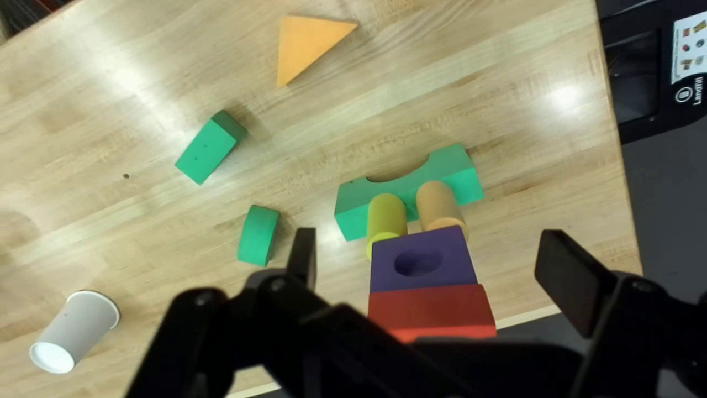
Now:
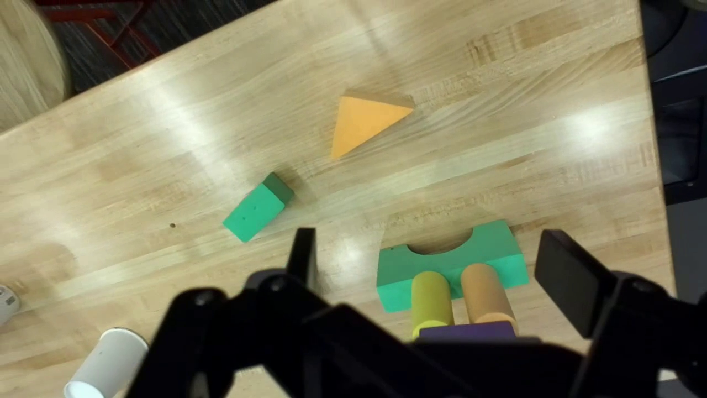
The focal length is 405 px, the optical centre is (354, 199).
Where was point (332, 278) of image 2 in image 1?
[295, 218]
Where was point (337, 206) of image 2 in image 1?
[293, 141]
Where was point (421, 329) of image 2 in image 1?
[373, 243]
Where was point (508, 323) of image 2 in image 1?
[458, 227]
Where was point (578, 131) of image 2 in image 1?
[526, 43]
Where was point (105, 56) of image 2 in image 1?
hidden
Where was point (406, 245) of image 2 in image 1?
[365, 177]
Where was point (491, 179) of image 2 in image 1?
[444, 101]
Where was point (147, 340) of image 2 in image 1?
[115, 302]
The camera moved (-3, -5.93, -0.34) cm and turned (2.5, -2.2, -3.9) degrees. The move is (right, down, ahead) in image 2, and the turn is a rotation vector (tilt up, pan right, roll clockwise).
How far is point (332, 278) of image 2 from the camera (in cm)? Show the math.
Same point in image 1: (295, 218)
Lens distortion: small
Without the rotation = (295, 218) rotated by (-2.5, 2.2, 3.9) degrees = (309, 232)
Parallax in y = 232 - 278 = -46 px
Pixels from centre = 232 - 199 = 33 px
Depth = (focal length × move down - pixels from centre × move ahead) / parallax = (405 × (-5.93) - 33 × (-0.34)) / (-46) = (-2401.65 - (-11.22)) / (-46) = -2390.43 / (-46) = 52.0 cm
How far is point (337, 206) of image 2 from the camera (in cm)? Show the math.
Same point in image 1: (293, 141)
Lens distortion: small
Without the rotation = (293, 141) rotated by (-2.5, 2.2, 3.9) degrees = (313, 156)
Parallax in y = 156 - 206 = -50 px
Pixels from centre = 156 - 199 = -43 px
Depth = (focal length × move down - pixels from centre × move ahead) / parallax = (405 × (-5.93) - (-43) × (-0.34)) / (-50) = (-2401.65 - 14.62) / (-50) = -2416.27 / (-50) = 48.3 cm
